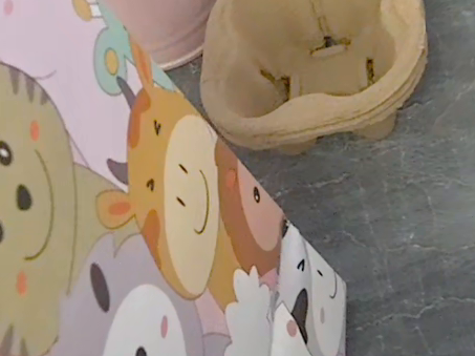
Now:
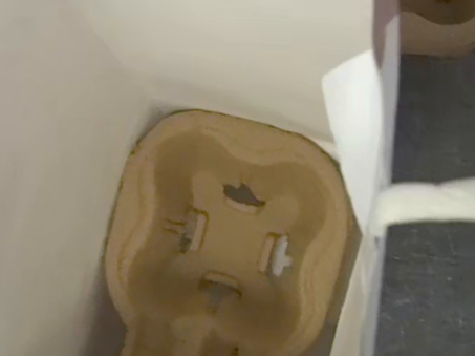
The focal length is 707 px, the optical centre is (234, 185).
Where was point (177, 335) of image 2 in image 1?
out of view
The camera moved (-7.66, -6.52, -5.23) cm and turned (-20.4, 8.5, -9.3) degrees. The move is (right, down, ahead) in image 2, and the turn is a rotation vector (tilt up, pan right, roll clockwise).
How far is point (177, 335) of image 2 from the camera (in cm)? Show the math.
In image 1: out of view, so can't triangulate
Depth by eye: about 32.9 cm
